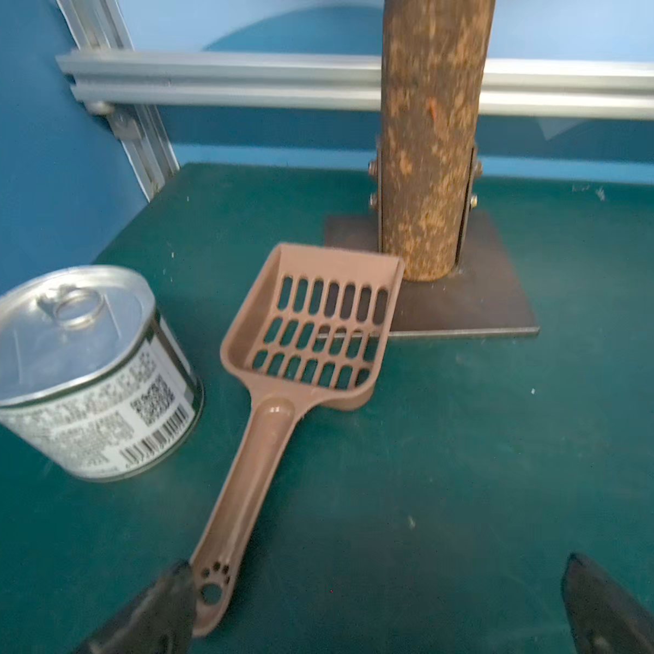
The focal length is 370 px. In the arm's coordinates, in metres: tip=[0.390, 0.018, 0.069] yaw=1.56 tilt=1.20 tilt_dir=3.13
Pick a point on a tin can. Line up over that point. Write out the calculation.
Tin can: at (71, 368)
Spot straight below the gripper: (379, 607)
Gap right in the picture ≈ -0.120 m
Gap up in the picture ≈ 0.064 m
Picture right, in the arm's axes = (cos(yaw), sin(yaw)) = (cos(1.56), sin(1.56)) = (0.011, 1.000)
Picture up, in the arm's axes = (-sin(yaw), cos(yaw)) = (-1.000, 0.011)
Move = gap right * picture right + gap up * picture up = -0.120 * (0.011, 1.000) + 0.064 * (-1.000, 0.011) = (-0.065, -0.119) m
Goal = tip + move = (0.390, 0.018) + (-0.065, -0.119) = (0.325, -0.101) m
Distance to move = sqrt((-0.065)^2 + (-0.119)^2) = 0.136 m
Lined up before moving (within 0.02 m)? 0.136 >= 0.02, so no
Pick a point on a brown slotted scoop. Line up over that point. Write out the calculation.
Brown slotted scoop: at (310, 333)
Spot straight below the gripper: (379, 607)
Gap right in the picture ≈ -0.042 m
Gap up in the picture ≈ 0.130 m
Picture right, in the arm's axes = (cos(yaw), sin(yaw)) = (cos(1.56), sin(1.56)) = (0.011, 1.000)
Picture up, in the arm's axes = (-sin(yaw), cos(yaw)) = (-1.000, 0.011)
Move = gap right * picture right + gap up * picture up = -0.042 * (0.011, 1.000) + 0.130 * (-1.000, 0.011) = (-0.130, -0.041) m
Goal = tip + move = (0.390, 0.018) + (-0.130, -0.041) = (0.260, -0.023) m
Distance to move = sqrt((-0.130)^2 + (-0.041)^2) = 0.136 m
Lined up before moving (within 0.02 m)? 0.136 >= 0.02, so no
